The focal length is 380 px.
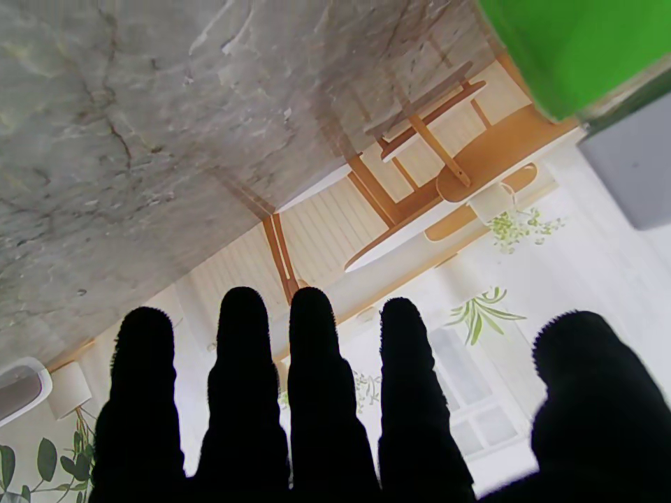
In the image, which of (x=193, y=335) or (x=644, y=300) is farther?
(x=193, y=335)

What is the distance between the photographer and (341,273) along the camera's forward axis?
1.646 feet

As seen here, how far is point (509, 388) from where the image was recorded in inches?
16.99

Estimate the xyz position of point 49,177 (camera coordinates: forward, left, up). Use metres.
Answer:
(0.163, 0.122, 0.032)

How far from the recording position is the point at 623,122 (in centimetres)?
8.8

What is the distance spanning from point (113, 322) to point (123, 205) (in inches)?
15.84

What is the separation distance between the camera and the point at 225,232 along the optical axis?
1.491ft

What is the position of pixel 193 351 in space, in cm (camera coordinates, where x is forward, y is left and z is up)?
(52.7, 19.6, -13.7)

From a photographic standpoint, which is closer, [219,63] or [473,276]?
[219,63]

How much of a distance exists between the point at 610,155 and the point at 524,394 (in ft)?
1.339

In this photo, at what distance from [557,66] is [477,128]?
407 mm

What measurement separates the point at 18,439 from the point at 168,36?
0.676m

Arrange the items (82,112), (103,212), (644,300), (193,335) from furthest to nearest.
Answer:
(193,335) > (644,300) > (103,212) > (82,112)

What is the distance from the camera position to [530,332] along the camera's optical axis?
0.429 m

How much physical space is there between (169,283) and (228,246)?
0.330 ft

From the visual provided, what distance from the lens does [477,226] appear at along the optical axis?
1.508ft

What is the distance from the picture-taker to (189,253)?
44.4 centimetres

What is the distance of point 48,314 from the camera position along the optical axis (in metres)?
0.335

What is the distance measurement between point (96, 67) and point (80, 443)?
24.56 inches

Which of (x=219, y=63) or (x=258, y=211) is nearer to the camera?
(x=219, y=63)

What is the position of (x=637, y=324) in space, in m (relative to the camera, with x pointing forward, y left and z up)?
(0.396, -0.320, -0.077)

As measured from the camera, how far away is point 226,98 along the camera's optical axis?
190 millimetres

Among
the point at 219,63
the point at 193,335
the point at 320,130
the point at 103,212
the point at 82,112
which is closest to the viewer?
the point at 82,112
